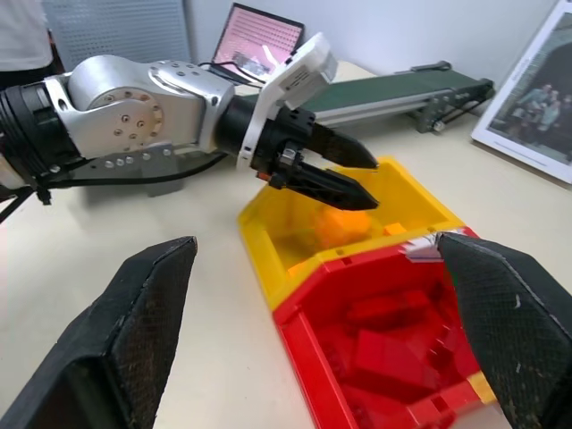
Tell me the distance between point 319,39 and point 71,122. Report lengths in inches.

6.8

the camera and point 445,315 less than 27 in apart? Write 1 for yes and 0 for no.

1

Let me know the depth of point 408,410. Report lengths in inches.

7.9

the depth at point 555,100, in inches?

19.8

